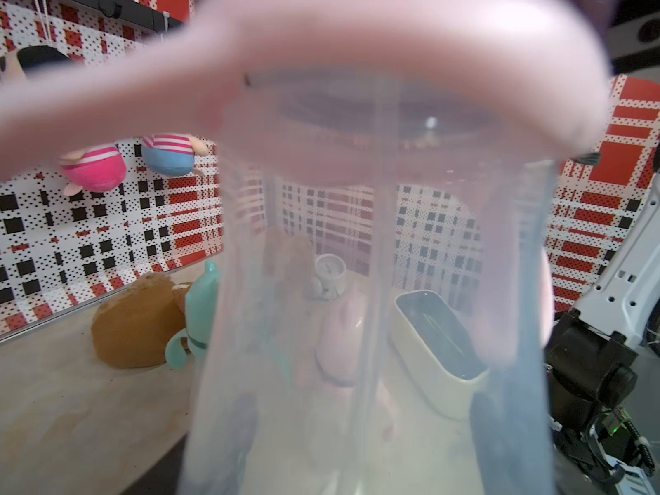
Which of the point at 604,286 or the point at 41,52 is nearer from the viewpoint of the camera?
the point at 604,286

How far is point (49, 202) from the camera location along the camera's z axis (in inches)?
20.03

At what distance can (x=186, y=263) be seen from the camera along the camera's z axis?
2.495ft

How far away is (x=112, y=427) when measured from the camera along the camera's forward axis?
344 millimetres

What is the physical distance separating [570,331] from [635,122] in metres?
0.44

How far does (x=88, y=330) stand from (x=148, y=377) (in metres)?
0.16

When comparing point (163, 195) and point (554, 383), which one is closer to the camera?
point (554, 383)

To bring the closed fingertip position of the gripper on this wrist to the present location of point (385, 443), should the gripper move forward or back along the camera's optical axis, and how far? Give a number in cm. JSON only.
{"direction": "back", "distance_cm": 2.8}

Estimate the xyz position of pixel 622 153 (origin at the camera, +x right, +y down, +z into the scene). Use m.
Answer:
(0.564, -0.170, 0.474)

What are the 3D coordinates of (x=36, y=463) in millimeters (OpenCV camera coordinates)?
(-286, 199, 311)

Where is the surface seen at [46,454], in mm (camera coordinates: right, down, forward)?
(-285, 196, 318)

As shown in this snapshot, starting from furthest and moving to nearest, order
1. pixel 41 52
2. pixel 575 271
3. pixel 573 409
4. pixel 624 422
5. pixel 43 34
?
pixel 575 271 → pixel 43 34 → pixel 41 52 → pixel 624 422 → pixel 573 409

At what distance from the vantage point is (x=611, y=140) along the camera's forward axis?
475 mm

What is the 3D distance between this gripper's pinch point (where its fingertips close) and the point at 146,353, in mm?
413

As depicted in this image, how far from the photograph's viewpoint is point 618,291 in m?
0.28

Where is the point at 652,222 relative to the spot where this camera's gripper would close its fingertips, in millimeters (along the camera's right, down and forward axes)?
(348, -75, 175)

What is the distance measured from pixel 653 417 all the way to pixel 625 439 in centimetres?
10.0

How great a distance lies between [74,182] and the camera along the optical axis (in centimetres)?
45.2

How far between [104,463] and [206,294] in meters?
0.20

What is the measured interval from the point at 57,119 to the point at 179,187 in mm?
693

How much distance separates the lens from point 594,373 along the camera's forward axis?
28.2 cm

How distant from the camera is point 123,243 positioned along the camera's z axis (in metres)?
0.63

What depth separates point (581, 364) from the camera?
0.958 ft

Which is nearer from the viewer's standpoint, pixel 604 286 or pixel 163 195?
pixel 604 286

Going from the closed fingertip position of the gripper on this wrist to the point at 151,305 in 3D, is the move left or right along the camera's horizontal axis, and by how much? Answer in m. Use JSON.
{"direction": "left", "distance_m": 0.248}

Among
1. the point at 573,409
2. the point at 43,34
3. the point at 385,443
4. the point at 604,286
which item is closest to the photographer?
the point at 385,443

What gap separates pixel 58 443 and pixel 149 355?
107 mm
